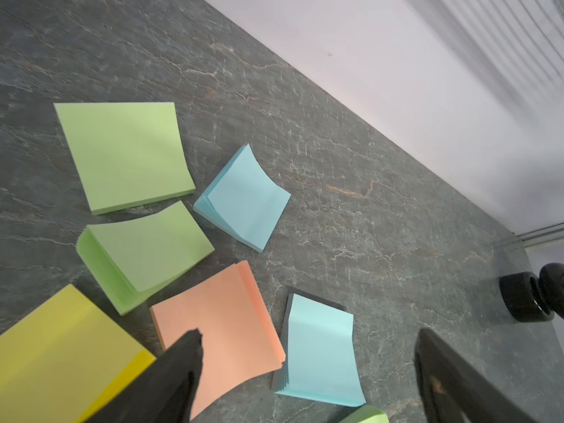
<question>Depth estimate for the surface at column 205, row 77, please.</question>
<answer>30.0 cm</answer>
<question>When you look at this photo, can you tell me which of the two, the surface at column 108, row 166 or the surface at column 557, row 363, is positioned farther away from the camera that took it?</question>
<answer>the surface at column 557, row 363</answer>
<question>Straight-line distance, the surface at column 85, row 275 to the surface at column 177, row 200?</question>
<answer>8.1 cm</answer>
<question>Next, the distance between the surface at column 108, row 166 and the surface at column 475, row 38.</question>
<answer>51.8 cm</answer>
